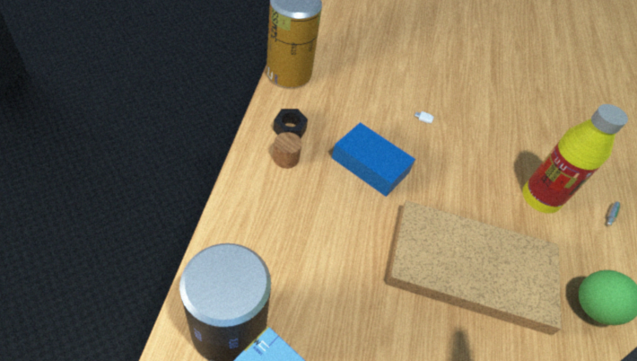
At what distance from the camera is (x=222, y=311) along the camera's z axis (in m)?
0.381

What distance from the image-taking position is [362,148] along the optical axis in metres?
0.611

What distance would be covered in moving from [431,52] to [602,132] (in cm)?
32.6

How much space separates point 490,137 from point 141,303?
3.693 feet

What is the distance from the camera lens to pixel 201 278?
1.294ft

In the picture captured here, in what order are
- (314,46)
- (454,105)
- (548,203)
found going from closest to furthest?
(548,203) → (314,46) → (454,105)

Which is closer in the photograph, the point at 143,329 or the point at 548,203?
the point at 548,203

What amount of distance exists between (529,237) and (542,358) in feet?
0.436

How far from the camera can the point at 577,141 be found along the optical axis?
542 mm

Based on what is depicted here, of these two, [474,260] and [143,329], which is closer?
[474,260]

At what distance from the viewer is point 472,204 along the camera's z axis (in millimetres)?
616

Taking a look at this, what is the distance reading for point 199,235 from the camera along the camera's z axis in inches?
21.30

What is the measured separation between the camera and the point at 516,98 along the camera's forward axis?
74.6 cm

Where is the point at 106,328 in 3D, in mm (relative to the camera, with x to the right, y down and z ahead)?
(-598, 416, 1358)

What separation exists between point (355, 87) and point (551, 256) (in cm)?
34.0

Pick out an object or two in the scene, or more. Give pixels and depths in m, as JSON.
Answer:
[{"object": "plug", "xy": [613, 213], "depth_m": 0.622}, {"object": "bottle", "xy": [574, 160], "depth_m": 0.549}, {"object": "box", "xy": [477, 268], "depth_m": 0.538}, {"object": "ball", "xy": [610, 297], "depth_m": 0.503}]

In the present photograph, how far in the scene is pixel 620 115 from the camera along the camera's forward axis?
520mm

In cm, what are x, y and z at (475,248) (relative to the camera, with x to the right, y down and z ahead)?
(17.4, 7.5, 55.3)
